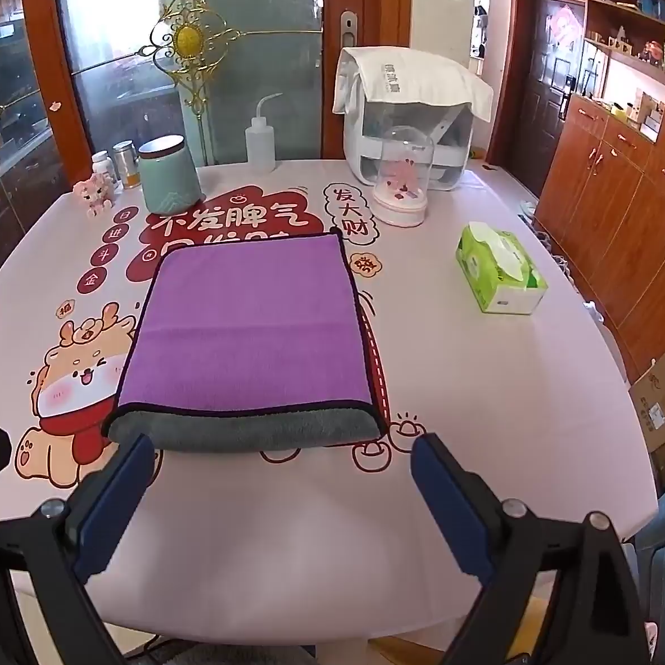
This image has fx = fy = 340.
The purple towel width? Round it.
0.30 metres

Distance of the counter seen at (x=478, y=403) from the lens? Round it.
0.35 metres

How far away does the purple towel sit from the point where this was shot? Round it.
0.42 metres

